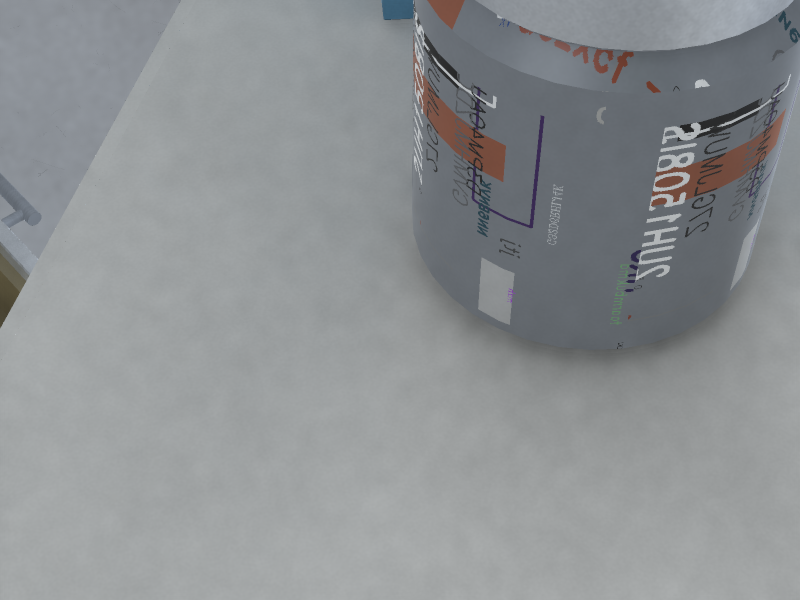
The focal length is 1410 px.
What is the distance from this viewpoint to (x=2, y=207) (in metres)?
1.191

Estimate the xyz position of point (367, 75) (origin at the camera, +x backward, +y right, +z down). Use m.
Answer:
(-0.372, -0.009, -0.059)

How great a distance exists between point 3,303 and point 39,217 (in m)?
0.067

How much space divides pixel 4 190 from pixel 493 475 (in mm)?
779

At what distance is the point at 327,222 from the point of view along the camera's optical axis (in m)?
0.338

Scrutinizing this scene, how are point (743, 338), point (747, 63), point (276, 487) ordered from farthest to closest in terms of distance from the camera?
point (743, 338) > point (276, 487) > point (747, 63)

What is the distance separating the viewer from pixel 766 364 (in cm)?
31.0

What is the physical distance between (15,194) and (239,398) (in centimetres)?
73.9

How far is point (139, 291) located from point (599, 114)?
12.3cm

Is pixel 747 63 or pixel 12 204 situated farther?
pixel 12 204

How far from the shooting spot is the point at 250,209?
341mm

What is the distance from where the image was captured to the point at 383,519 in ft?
0.935

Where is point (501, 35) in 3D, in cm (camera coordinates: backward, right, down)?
(-25.4, 1.8, -4.8)

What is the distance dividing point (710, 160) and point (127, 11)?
1166 millimetres

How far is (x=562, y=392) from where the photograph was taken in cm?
30.5

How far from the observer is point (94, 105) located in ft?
4.176

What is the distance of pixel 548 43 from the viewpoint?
0.823 ft

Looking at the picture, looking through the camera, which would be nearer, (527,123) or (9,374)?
(527,123)

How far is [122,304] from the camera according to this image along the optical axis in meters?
0.321

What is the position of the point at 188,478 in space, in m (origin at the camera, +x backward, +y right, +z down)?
(-0.291, -0.044, 0.037)

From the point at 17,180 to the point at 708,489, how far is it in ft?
3.321

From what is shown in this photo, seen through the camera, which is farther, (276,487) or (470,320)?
(470,320)

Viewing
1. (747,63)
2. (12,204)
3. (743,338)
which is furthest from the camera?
(12,204)
